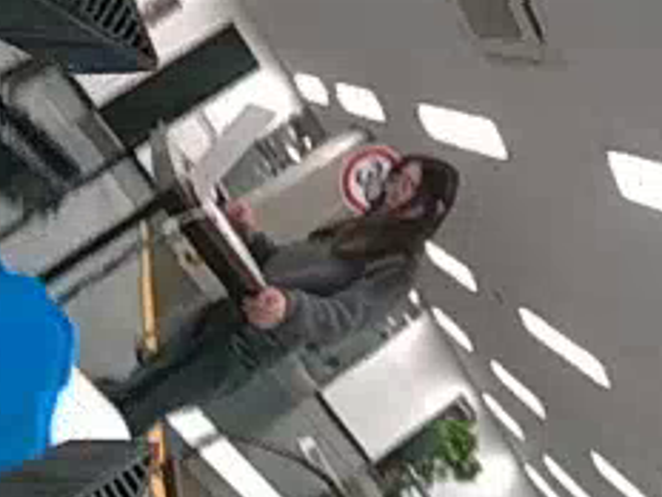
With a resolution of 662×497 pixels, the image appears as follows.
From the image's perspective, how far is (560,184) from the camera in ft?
12.381

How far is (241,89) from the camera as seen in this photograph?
7.342 m

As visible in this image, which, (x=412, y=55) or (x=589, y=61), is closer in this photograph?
(x=589, y=61)

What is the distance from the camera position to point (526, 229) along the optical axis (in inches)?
179.34

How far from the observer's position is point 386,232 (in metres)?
1.784

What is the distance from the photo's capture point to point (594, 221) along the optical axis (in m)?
3.659

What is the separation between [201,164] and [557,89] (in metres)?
2.403

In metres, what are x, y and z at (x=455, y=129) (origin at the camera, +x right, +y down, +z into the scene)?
(0.956, -0.906, 4.677)

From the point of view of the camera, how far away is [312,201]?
5723 millimetres

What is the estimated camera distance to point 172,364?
1531 mm

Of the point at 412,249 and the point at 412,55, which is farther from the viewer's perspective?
the point at 412,55

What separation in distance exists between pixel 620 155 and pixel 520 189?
126.9 cm

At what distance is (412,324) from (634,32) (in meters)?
5.871

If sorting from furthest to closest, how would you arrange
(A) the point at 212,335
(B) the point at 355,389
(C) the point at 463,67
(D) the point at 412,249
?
(B) the point at 355,389
(C) the point at 463,67
(D) the point at 412,249
(A) the point at 212,335

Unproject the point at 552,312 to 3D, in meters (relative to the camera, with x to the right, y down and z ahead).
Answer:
(1.842, 0.533, 5.002)

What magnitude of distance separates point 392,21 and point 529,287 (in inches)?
94.64

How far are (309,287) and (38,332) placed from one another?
1.161 metres

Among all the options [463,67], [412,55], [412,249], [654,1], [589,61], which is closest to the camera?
[412,249]

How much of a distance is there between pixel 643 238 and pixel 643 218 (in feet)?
0.508

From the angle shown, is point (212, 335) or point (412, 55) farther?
point (412, 55)

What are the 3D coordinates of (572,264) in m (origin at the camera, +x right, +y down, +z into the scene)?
(1.691, 0.109, 4.202)

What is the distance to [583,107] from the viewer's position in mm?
3122

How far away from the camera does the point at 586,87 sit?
118.73 inches
